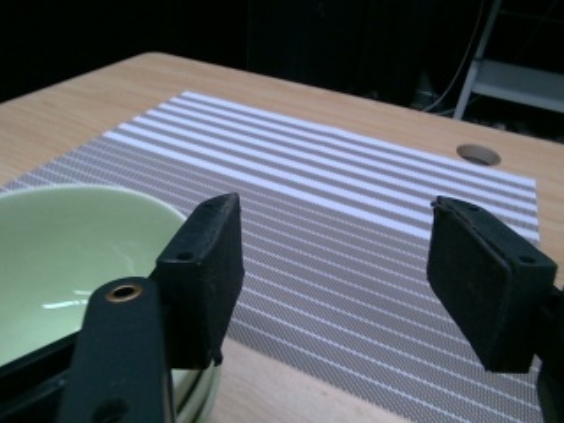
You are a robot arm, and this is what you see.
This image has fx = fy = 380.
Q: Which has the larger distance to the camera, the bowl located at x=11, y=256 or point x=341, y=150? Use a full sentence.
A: Looking at the bowl located at x=11, y=256 and point x=341, y=150, the one further back is point x=341, y=150.
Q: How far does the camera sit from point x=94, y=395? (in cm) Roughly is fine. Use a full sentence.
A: Relative to the camera, point x=94, y=395 sits at a depth of 5 centimetres.
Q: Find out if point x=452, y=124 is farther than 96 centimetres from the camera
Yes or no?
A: no
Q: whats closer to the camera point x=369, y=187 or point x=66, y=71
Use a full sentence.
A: Weighing point x=369, y=187 against point x=66, y=71 for camera distance, the nearer is point x=369, y=187.
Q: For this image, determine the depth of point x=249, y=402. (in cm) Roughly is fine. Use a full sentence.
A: In this image, the depth of point x=249, y=402 is roughly 21 centimetres.
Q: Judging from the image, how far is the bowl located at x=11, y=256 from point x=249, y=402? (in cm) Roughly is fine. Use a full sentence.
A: From the bowl located at x=11, y=256 to point x=249, y=402 it is 14 centimetres.
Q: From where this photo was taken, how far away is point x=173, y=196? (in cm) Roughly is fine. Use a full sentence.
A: The camera is separated from point x=173, y=196 by 35 centimetres.
